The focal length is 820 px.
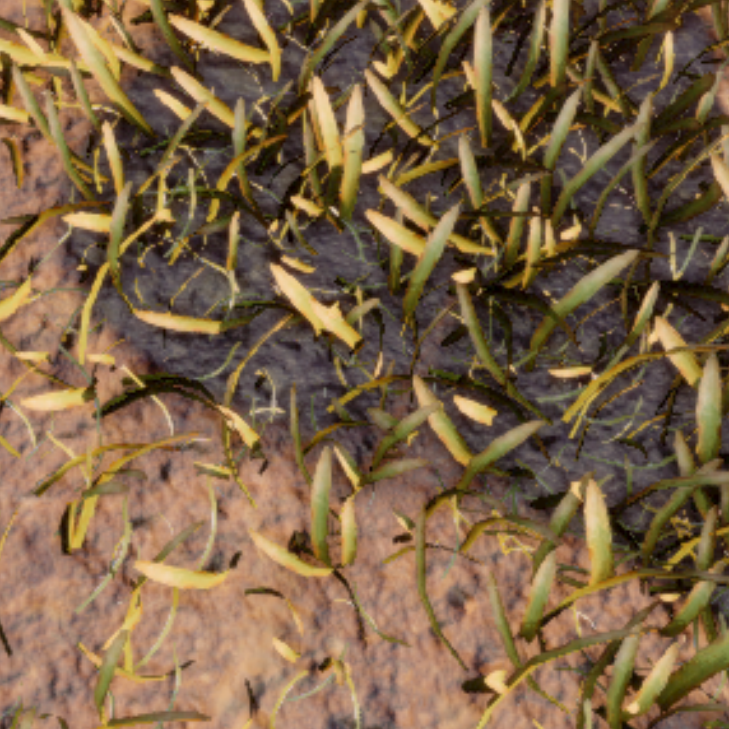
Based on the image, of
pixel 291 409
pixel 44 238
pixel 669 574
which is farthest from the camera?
pixel 44 238

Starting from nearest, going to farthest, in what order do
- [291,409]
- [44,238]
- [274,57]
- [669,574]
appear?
[669,574] → [291,409] → [44,238] → [274,57]

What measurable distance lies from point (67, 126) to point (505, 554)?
9.89ft

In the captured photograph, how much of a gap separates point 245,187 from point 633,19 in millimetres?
2653

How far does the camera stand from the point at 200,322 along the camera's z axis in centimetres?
351

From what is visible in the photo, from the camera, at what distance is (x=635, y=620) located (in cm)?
336

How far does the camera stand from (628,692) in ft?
10.8

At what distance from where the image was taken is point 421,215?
3879mm

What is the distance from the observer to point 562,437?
3.96 m

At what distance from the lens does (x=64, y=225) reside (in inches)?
152

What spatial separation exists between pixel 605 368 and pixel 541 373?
319 mm

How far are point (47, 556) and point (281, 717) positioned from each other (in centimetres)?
108

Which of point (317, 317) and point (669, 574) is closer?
point (669, 574)

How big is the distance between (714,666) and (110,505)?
7.30 feet

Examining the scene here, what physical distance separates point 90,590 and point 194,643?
0.45 meters

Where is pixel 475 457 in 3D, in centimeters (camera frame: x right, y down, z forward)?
(39, 34, 335)

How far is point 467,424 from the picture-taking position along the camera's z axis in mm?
3878

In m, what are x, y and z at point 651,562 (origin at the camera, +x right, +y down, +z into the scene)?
(1.13, 0.78, 3.76)

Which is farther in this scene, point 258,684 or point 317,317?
point 317,317

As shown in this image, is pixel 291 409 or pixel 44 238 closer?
pixel 291 409

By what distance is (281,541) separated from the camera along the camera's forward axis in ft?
11.3

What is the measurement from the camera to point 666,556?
3810mm

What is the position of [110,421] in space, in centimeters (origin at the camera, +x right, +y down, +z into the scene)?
(-113, 24, 349)
